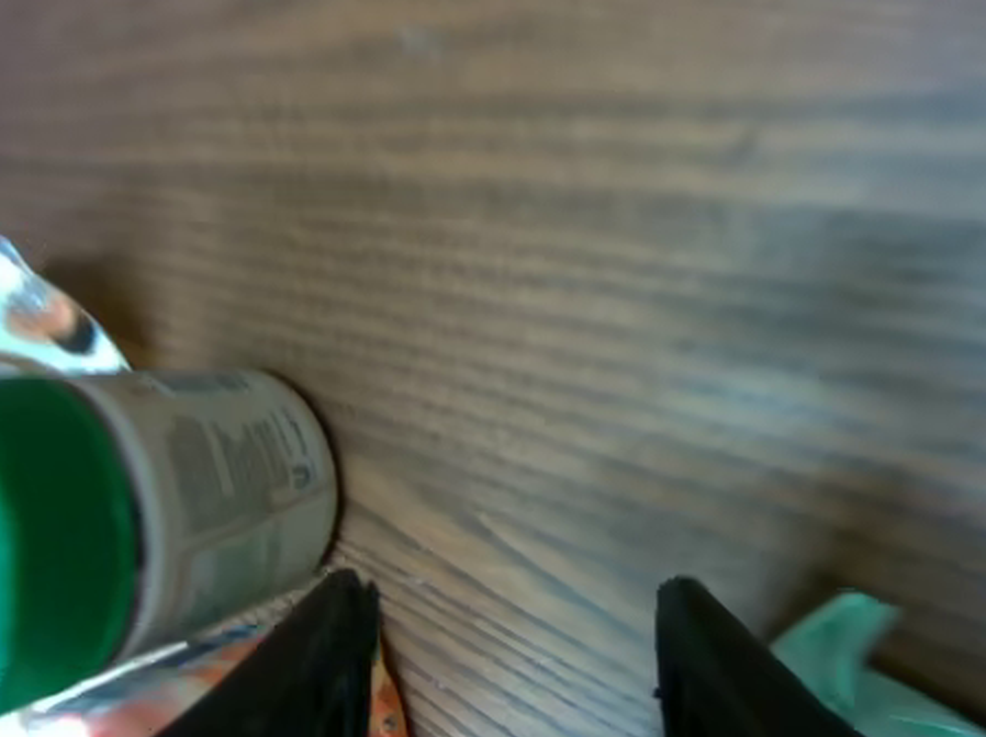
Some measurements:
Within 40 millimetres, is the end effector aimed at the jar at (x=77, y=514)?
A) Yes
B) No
B
